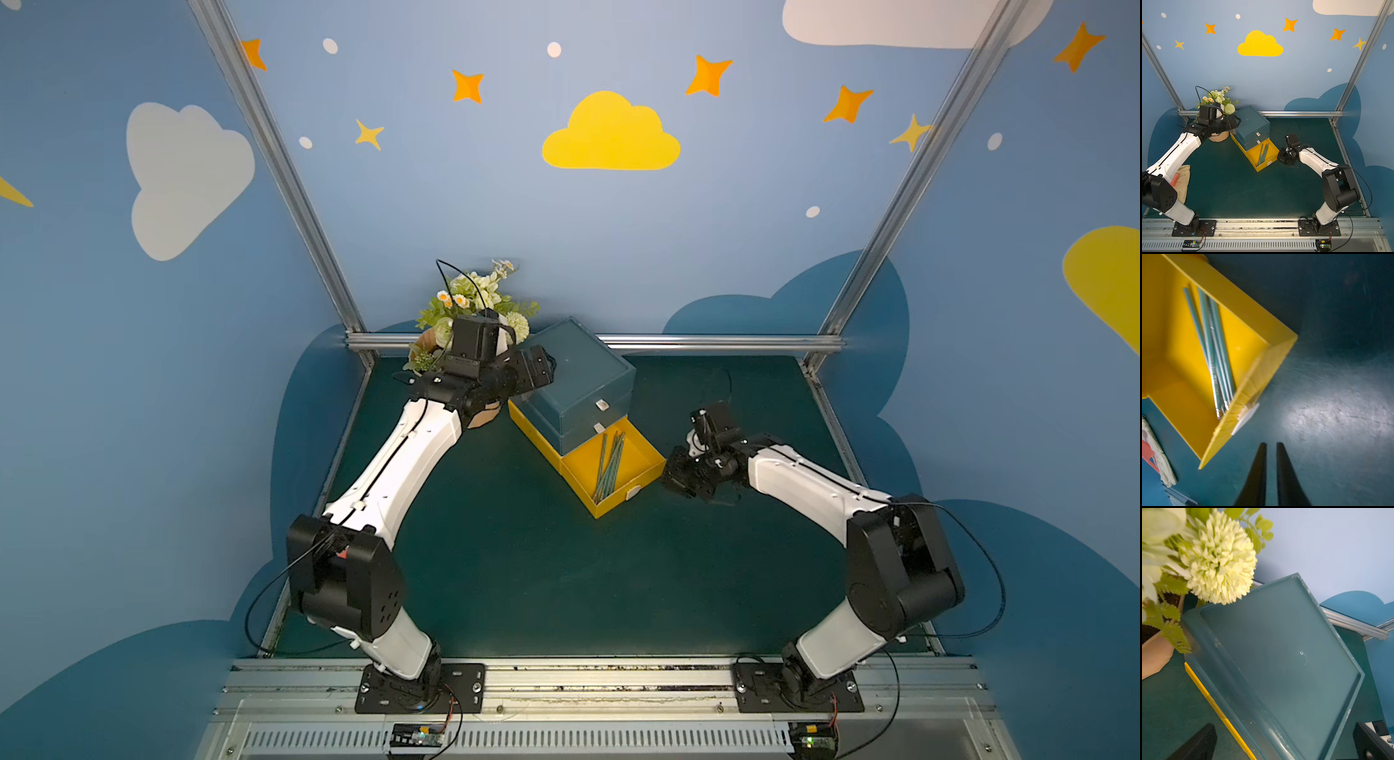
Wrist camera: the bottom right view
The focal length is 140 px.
What's the range from the camera to the spot at (1269,692)? Use cm. A rough figure will do. Just the number.

15

What's the distance between the teal cabinet located at (1283,650) and the spot at (1173,613)? Use cm. A rough figure will do. Just the number.

11

Out of the spot at (1199,728) and the teal cabinet located at (1283,650), which is closer in?

teal cabinet located at (1283,650)

Okay, the spot at (1193,623) versus the spot at (1252,547): which one's closer to the camera?

spot at (1252,547)

Looking at this photo, what's the depth of the spot at (1173,613)? Use cm. A rough figure will do. Just the number.

12

Estimate depth: the spot at (1284,631). Use cm. A rough figure will do. Just the number.

18

